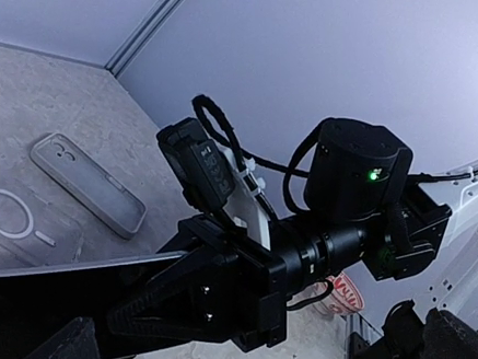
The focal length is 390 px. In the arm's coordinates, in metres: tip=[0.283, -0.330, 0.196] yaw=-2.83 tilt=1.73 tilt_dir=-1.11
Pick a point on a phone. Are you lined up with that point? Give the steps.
Phone: pixel (22, 307)
Going straight down, the gripper lands: below the picture
Error right in the picture ≈ -0.061 m
Error up in the picture ≈ 0.070 m
Picture right, in the arm's axes = (cos(yaw), sin(yaw)) = (cos(-2.83), sin(-2.83)) = (-0.952, -0.307)
Picture up, in the arm's axes = (-sin(yaw), cos(yaw)) = (0.307, -0.952)
Move = error right * picture right + error up * picture up = -0.061 * (-0.952, -0.307) + 0.070 * (0.307, -0.952) = (0.080, -0.048) m
Goal = tip + move = (0.283, -0.330) + (0.080, -0.048) = (0.363, -0.378) m
Distance to move = sqrt(0.080^2 + (-0.048)^2) = 0.093 m
Lined up (within 0.02 m)? 0.093 >= 0.02, so no
